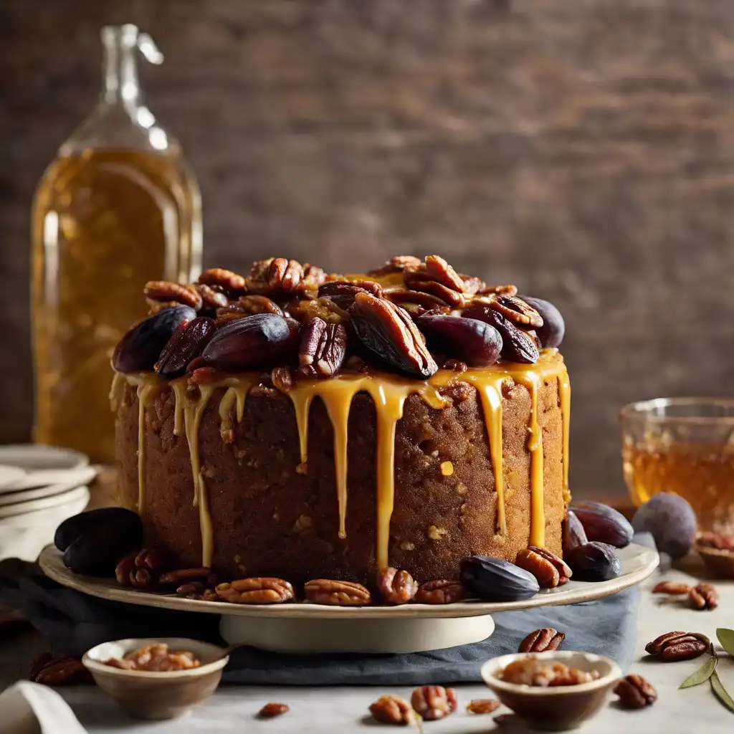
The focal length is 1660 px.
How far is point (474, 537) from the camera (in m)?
0.700
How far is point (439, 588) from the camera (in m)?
0.676
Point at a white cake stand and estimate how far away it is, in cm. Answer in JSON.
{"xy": [365, 618], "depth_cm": 67.9}
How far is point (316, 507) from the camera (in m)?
0.686
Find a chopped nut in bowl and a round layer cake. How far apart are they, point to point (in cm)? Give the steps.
Chopped nut in bowl: pixel (156, 674), depth ≈ 61.3 cm
Round layer cake: pixel (343, 423), depth ≈ 67.7 cm
Offset across the image ≈ 11.3 cm
Depth offset = 67.7 - 61.3 = 6.4 cm
Straight-line distance = √(offset across the image² + depth offset²) = √(11.3² + 6.4²) = 13.0 cm
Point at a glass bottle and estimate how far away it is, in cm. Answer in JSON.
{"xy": [105, 245], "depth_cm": 107.6}
